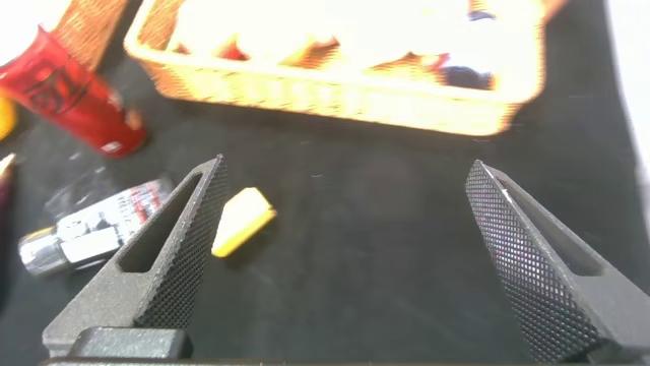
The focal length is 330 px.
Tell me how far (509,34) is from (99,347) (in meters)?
0.398

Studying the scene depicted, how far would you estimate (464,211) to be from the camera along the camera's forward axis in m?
0.321

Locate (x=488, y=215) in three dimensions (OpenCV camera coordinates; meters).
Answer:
(0.057, 0.010, 0.112)

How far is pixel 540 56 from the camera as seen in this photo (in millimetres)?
382

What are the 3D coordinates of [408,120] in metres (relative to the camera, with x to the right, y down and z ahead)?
(0.091, -0.070, 0.349)

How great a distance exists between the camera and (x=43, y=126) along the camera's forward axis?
38.6cm

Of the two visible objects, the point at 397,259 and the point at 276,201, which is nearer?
the point at 397,259

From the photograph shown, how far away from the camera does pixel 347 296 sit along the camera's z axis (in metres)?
0.299

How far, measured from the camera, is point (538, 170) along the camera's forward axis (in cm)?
33.2

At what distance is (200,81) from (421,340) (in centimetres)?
33.3

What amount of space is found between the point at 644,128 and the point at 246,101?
425 millimetres

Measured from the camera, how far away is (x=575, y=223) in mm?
310

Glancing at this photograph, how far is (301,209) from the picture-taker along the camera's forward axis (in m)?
0.332

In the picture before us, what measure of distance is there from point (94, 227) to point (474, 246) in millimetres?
353

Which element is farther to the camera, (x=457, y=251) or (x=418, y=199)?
(x=418, y=199)

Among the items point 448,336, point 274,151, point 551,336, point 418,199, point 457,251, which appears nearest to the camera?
point 551,336

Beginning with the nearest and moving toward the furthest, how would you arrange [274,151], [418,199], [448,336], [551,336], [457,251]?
[551,336] < [448,336] < [457,251] < [418,199] < [274,151]

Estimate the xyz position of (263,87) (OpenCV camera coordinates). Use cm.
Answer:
(-6.1, -10.2, 34.2)

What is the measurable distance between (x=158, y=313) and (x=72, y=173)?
1.234ft

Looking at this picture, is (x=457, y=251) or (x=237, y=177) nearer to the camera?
(x=457, y=251)

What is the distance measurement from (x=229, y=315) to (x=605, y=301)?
0.940ft

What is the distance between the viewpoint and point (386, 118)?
0.352 m

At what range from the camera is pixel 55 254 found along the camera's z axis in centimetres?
28.6
